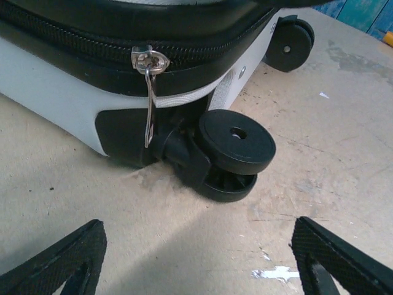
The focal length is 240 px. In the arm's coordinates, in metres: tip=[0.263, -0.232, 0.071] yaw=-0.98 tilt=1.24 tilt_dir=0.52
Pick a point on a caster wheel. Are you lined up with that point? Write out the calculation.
Caster wheel: at (235, 144)
Spot straight below the gripper: (178, 275)
Gap right in the picture: about 0.027 m
Gap up in the picture: about 0.066 m
Picture right, in the arm's axes = (cos(yaw), sin(yaw)) = (cos(-0.98), sin(-0.98)) = (0.557, -0.830)
Picture up, in the arm's axes = (-sin(yaw), cos(yaw)) = (0.830, 0.557)
Move = gap right * picture right + gap up * picture up = 0.027 * (0.557, -0.830) + 0.066 * (0.830, 0.557) = (0.070, 0.014) m
Goal = tip + move = (0.263, -0.232) + (0.070, 0.014) = (0.333, -0.218) m
Distance to move = sqrt(0.070^2 + 0.014^2) = 0.071 m
Lined up (within 0.02 m)? 0.071 >= 0.02, so no
